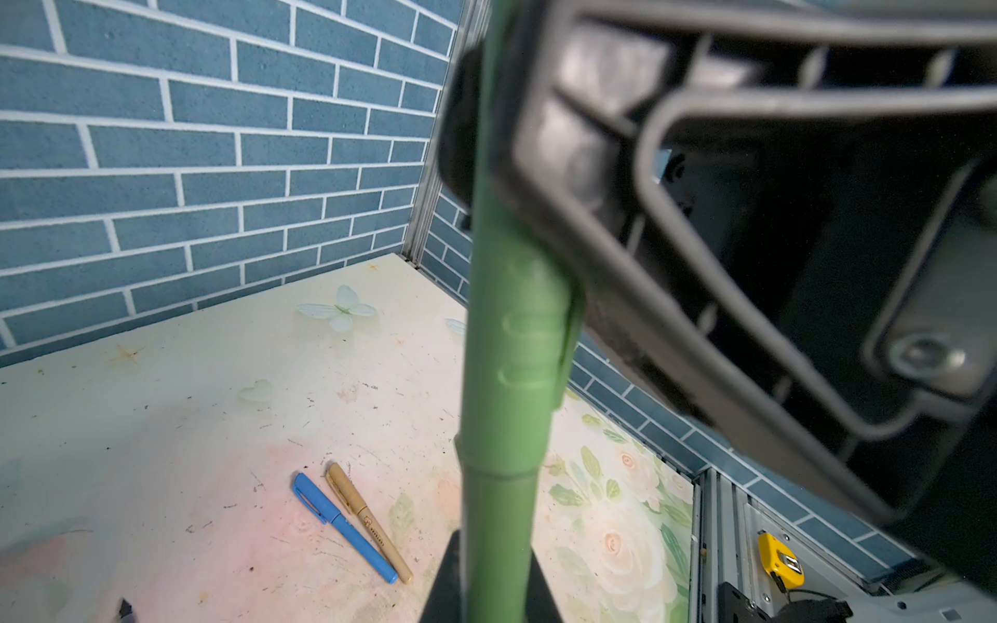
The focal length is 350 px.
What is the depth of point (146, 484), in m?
0.31
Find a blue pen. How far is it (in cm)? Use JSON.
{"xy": [313, 498], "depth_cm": 34.3}
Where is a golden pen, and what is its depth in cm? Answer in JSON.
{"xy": [337, 478], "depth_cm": 36.5}
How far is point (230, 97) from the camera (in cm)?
35.7
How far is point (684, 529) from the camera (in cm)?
51.0
